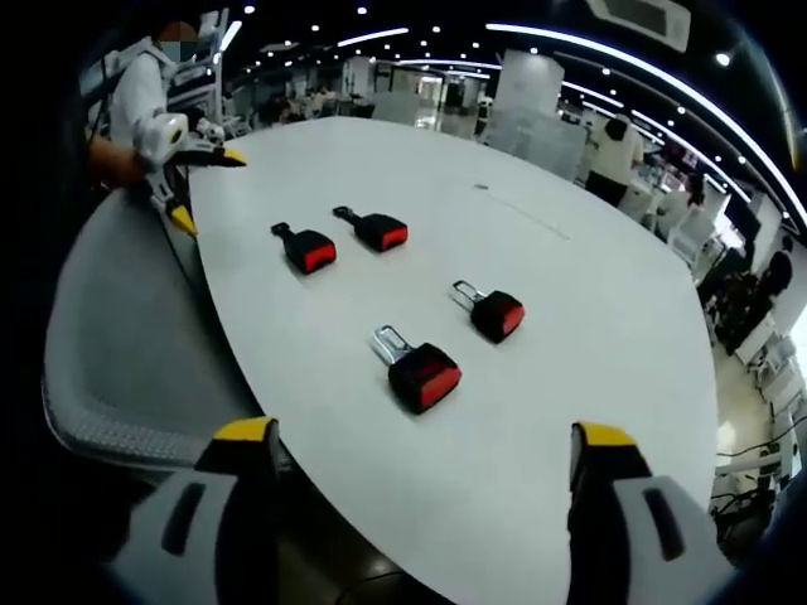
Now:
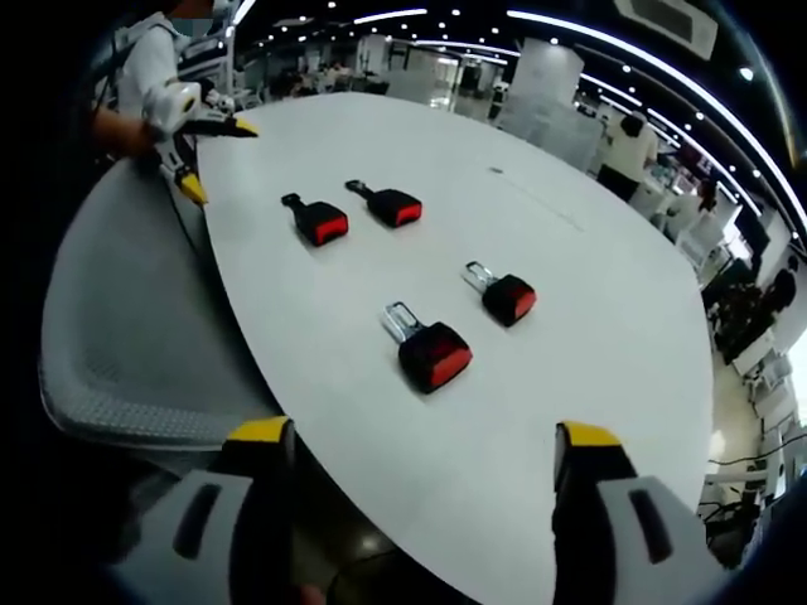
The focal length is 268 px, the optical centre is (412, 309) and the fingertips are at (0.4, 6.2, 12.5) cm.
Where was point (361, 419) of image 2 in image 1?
[354, 441]
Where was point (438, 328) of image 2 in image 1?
[425, 349]
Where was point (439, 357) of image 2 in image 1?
[428, 377]
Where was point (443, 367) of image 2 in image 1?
[432, 387]
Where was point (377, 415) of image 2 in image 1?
[370, 437]
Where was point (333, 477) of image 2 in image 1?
[329, 497]
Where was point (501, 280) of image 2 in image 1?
[487, 297]
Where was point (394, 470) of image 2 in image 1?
[389, 490]
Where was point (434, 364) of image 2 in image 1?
[423, 384]
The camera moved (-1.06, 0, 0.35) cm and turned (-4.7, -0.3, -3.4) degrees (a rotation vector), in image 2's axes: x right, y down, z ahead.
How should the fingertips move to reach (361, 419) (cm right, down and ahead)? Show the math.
Same point in image 1: (354, 441)
Lens distortion: too large to triangulate
Estimated depth: about 19.6 cm
Right of the camera: about -4.1 cm
Down from the camera: about 8.7 cm
From the fingertips = (right, down, depth) - fingertips = (-4.1, 8.7, 19.6) - (0.4, 6.2, 12.5) = (-4.5, 2.5, 7.1) cm
Between the fingers? no
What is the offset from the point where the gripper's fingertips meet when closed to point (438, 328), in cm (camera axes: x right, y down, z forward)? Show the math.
Same point in image 1: (425, 349)
Lens distortion: small
With the camera's turn undone = (425, 349) rotated by (4.7, 0.3, 3.4) degrees = (425, 328)
Parallax in x = 425 - 438 = -13 px
Pixels from centre = 425 - 412 = 13 px
Depth = (focal length * move right - pixels from centre * move ahead) / parallax = (268 * (-1.06) - 13 * 0.35) / (-13) = (-284.08 - 4.55) / (-13) = -288.63 / (-13) = 22.2 cm
Right of the camera = (x - centre x) * depth / focal length = (438 - 412) * 22.2 / 268 = 2.2 cm
Down from the camera = (y - centre y) * depth / focal length = (328 - 309) * 22.2 / 268 = 1.6 cm
From the fingertips = (right, down, depth) - fingertips = (2.2, 1.6, 22.2) - (0.4, 6.2, 12.5) = (1.8, -4.6, 9.7) cm
Between the fingers? no
